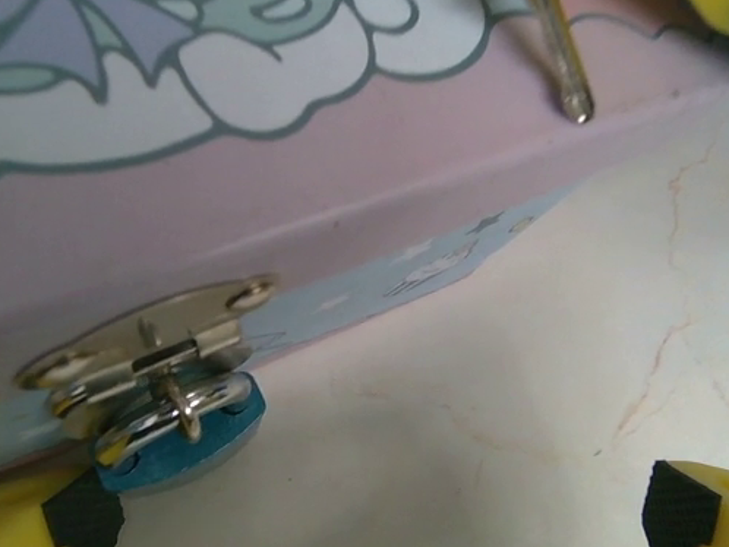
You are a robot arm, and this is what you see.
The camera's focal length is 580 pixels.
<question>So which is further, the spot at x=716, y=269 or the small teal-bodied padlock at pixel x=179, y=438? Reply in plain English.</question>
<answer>Between the small teal-bodied padlock at pixel x=179, y=438 and the spot at x=716, y=269, the one that lies farther from the camera is the spot at x=716, y=269.</answer>
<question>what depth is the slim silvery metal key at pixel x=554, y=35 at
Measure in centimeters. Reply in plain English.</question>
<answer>Measured from the camera, the slim silvery metal key at pixel x=554, y=35 is 6.3 cm away.</answer>
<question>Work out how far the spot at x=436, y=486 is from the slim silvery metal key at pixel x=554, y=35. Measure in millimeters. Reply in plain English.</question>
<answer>Going straight from the spot at x=436, y=486 to the slim silvery metal key at pixel x=554, y=35 covers 89 mm.</answer>
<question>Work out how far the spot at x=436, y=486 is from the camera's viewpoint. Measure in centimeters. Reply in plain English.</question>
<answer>From the viewpoint of this photo, the spot at x=436, y=486 is 11.8 cm away.</answer>
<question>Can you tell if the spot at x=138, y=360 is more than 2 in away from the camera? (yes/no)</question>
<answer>yes</answer>
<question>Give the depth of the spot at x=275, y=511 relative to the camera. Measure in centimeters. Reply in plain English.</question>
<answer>The distance between the lens and the spot at x=275, y=511 is 10.6 cm.</answer>
